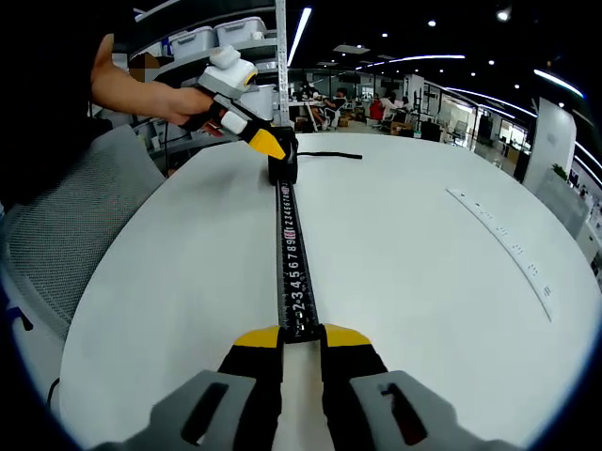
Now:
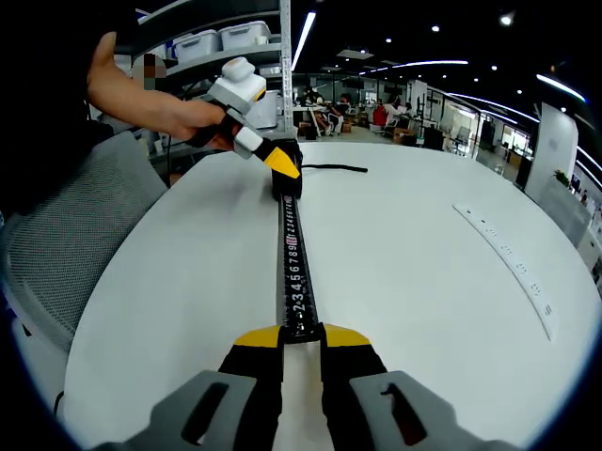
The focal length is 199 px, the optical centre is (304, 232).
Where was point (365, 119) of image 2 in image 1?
[362, 114]
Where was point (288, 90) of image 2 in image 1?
[284, 84]
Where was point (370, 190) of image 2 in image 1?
[365, 176]
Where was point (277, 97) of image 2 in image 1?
[274, 92]
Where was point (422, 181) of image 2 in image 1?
[418, 169]
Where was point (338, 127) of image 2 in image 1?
[334, 121]
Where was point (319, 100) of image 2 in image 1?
[315, 94]
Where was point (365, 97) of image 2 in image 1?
[362, 91]
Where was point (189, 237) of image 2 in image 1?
[186, 224]
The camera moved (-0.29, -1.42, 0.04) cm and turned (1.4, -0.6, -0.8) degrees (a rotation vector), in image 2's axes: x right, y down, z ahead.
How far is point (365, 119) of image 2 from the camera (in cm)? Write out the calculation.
Same point in image 1: (362, 114)
Lens distortion: too large to triangulate
Estimated depth ≈ 477.8 cm
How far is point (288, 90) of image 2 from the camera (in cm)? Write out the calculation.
Same point in image 1: (284, 84)
Lens distortion: too large to triangulate
Estimated depth ≈ 85.5 cm
